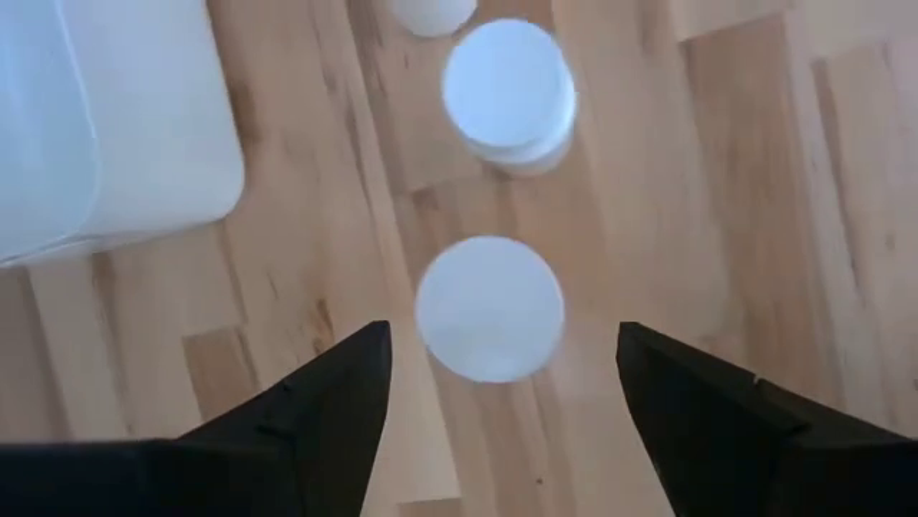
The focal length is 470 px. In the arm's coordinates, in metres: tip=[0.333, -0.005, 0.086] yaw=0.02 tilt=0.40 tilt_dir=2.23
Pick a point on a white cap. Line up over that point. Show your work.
White cap: pixel (489, 303)
Where the gripper would land: (527, 316)
Offset right in the picture: about -0.011 m
Offset up in the picture: about 0.003 m
Picture right, in the arm's axes = (cos(yaw), sin(yaw)) = (cos(0.02), sin(0.02)) = (1.000, 0.020)
Picture up, in the arm's axes = (-sin(yaw), cos(yaw)) = (-0.020, 1.000)
Move = offset right * picture right + offset up * picture up = -0.011 * (1.000, 0.020) + 0.003 * (-0.020, 1.000) = (-0.011, 0.003) m
New position = tip + move = (0.333, -0.005) + (-0.011, 0.003) = (0.322, -0.002) m
Length of the move = sqrt((-0.011)^2 + 0.003^2) = 0.011 m
Already lined up (within 0.02 m)? 0.011 < 0.02, so yes
